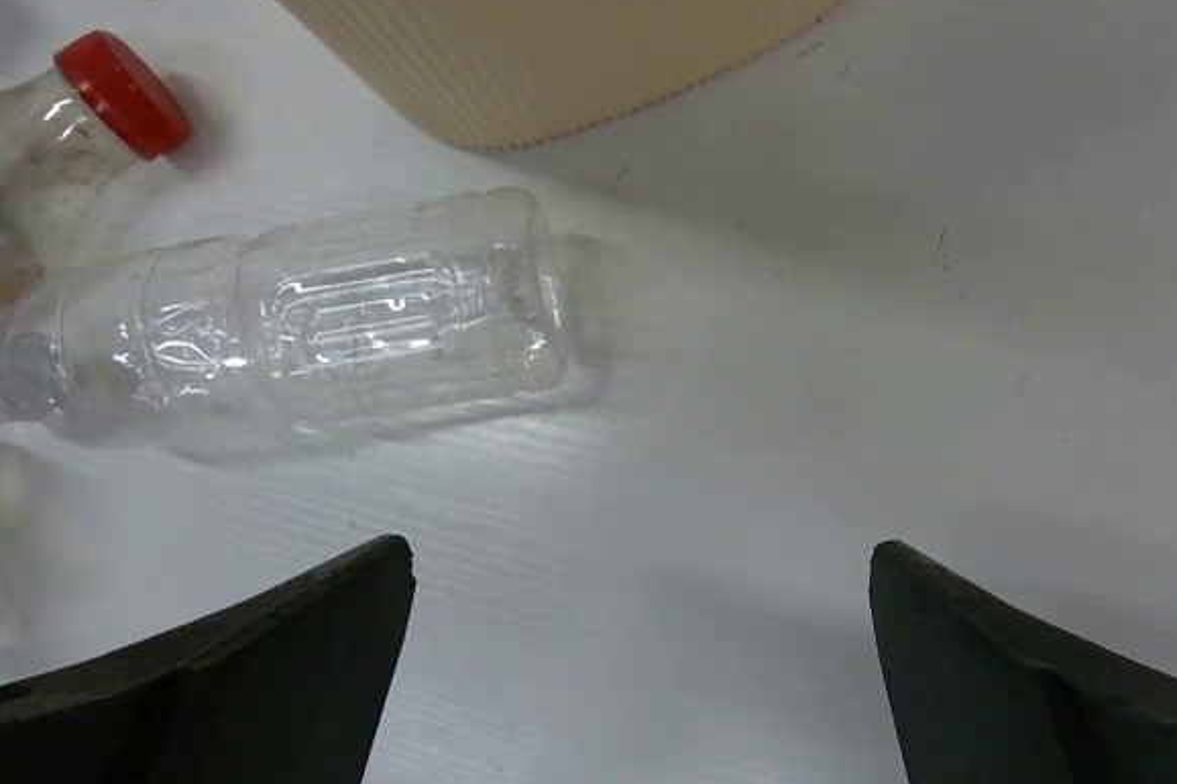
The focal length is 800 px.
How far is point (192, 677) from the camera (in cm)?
8.3
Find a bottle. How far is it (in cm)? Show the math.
Position in the image: (334, 320)
Edge pixels: (260, 236), (294, 431)
Apparent size = √((294 − 260)² + (431 − 236)²) = 198 px
True size ≈ 7.2 cm
Distance from the camera = focal length × true size / apparent size = 800 × 7.2 / 198 = 29.1 cm
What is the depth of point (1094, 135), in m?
0.28
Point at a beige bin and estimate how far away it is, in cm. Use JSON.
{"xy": [493, 60], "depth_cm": 22.5}
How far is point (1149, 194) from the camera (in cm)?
27.7
